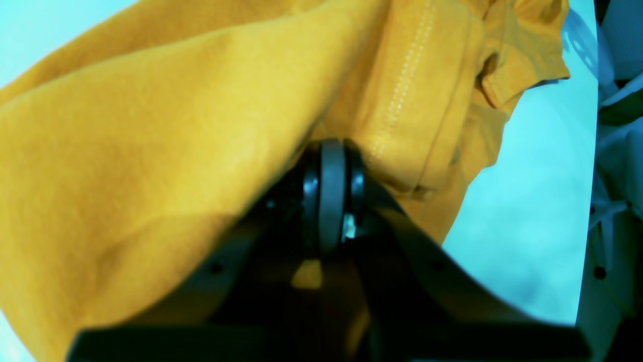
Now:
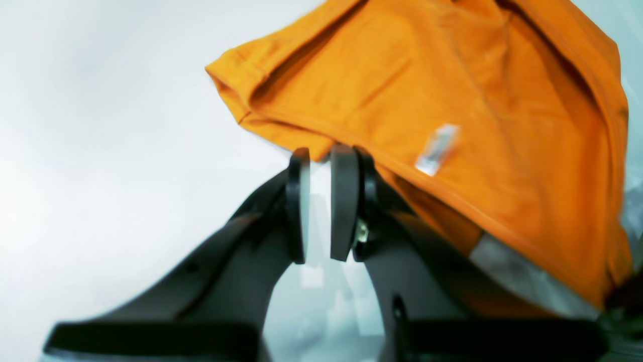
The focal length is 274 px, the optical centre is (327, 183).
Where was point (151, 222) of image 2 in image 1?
out of view
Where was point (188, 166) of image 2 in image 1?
out of view
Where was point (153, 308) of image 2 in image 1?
on the gripper
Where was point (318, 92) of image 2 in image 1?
out of view
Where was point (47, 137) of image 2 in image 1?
out of view
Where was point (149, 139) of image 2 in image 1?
out of view
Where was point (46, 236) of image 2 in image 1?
out of view
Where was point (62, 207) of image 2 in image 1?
out of view
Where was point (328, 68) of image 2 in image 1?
out of view
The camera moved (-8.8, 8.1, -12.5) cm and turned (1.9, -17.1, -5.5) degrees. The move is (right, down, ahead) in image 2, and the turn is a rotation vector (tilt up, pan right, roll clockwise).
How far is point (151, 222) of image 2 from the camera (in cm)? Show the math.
In image 1: out of view, so can't triangulate
Estimated depth: about 17.2 cm
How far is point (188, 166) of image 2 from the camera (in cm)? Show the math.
In image 1: out of view, so can't triangulate
Estimated depth: about 18.1 cm
